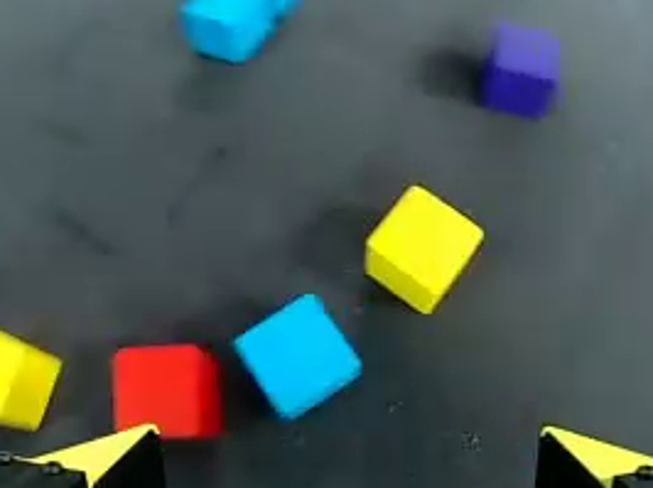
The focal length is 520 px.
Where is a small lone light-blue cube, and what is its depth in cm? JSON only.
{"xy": [295, 351], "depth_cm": 16.3}
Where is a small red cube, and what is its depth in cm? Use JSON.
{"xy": [168, 388], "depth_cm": 15.9}
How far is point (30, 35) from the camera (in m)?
0.267
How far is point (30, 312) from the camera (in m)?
0.197
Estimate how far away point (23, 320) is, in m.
0.196
